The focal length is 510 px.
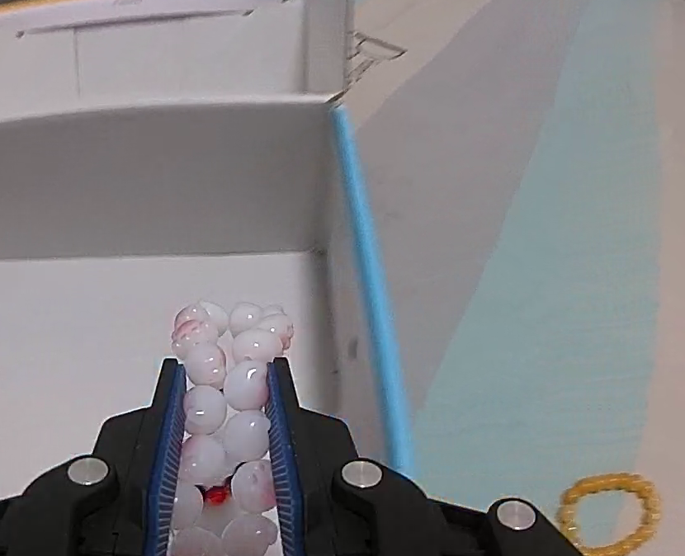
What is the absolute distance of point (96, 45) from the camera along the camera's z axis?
409mm

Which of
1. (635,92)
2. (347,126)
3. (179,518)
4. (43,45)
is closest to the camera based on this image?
(179,518)

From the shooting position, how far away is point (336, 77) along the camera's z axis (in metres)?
0.273

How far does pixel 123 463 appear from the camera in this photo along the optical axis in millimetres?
77

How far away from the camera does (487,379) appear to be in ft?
0.977

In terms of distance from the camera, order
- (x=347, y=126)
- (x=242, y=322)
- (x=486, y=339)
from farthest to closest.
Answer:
(x=486, y=339), (x=347, y=126), (x=242, y=322)

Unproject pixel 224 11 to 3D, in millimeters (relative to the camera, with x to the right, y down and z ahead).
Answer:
(-101, -251, 423)

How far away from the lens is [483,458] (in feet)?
0.882

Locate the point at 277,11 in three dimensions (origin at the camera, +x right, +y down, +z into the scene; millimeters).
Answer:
(-52, -251, 432)

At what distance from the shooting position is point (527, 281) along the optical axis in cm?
34.8

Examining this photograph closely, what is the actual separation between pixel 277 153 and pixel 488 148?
24.7 centimetres

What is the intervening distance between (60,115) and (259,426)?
212 mm

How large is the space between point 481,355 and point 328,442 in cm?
23.5

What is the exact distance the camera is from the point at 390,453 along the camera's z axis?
0.500 feet

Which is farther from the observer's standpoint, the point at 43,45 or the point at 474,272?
the point at 43,45

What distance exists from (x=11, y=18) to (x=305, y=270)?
0.394 m

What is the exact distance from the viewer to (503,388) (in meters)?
0.295

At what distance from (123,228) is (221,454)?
0.236 m

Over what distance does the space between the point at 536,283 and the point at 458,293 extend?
0.064m

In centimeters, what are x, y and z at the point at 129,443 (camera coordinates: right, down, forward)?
(-3.7, 3.0, 8.1)

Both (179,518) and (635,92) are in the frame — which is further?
(635,92)

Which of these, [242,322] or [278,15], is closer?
[242,322]

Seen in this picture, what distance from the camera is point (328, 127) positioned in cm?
26.1
